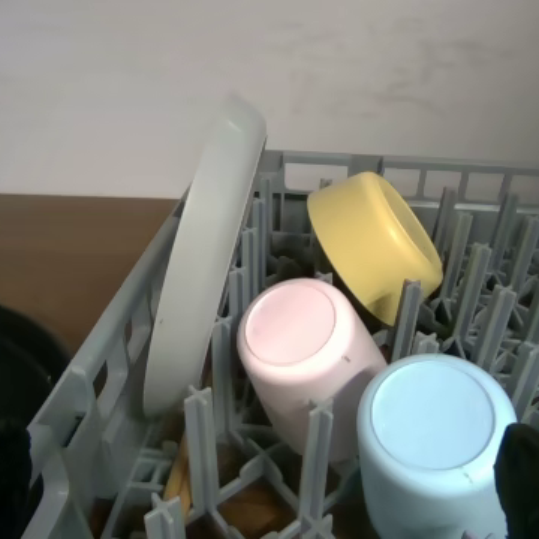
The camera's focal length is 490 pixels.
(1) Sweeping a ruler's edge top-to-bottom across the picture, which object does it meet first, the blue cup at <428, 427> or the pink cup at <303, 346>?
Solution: The pink cup
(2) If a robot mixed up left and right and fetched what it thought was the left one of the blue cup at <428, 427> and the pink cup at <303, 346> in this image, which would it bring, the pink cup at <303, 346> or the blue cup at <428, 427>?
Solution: The blue cup
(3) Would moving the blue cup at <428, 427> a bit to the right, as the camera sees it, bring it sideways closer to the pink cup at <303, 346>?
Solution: No
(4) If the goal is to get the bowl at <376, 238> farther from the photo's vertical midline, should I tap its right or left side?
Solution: Left
